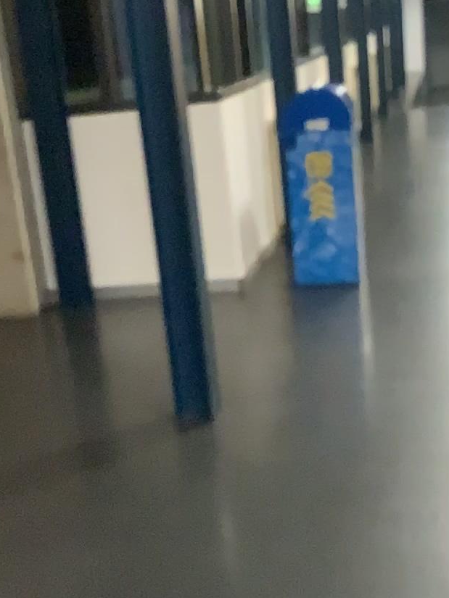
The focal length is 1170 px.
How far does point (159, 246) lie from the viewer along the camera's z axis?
14.4 ft

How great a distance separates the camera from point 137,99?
435 centimetres

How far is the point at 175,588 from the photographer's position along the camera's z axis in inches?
125

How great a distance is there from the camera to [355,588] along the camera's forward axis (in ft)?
9.99

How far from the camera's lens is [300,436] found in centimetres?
421

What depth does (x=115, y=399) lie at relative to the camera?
4.85m
